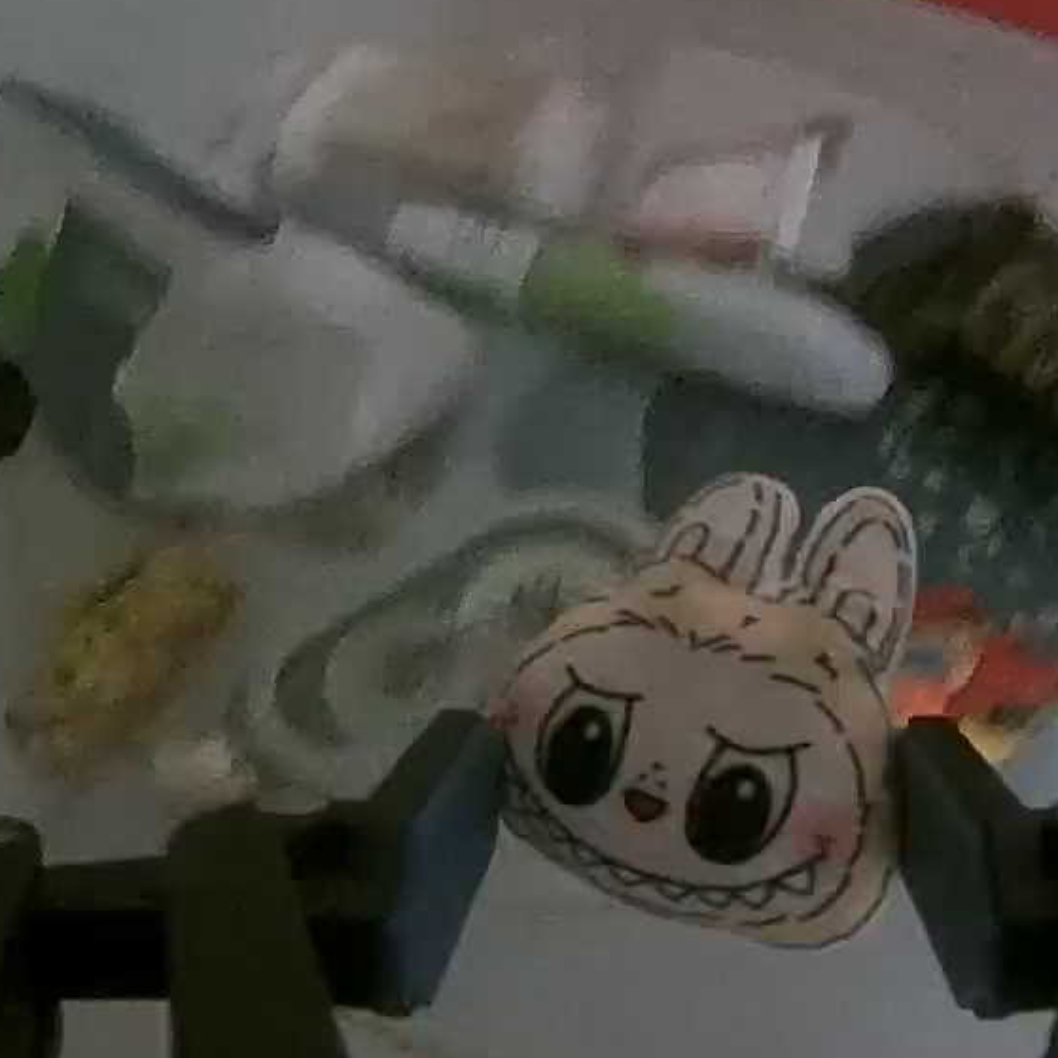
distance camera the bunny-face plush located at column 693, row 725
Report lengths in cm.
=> 14.0 centimetres, roughly.
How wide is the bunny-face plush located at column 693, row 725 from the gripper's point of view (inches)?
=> I'd put it at 1.6 inches.
